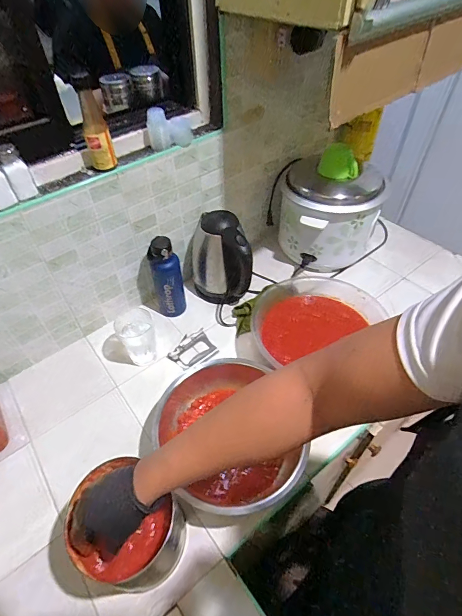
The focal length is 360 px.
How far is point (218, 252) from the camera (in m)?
0.85
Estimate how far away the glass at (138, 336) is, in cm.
84.2
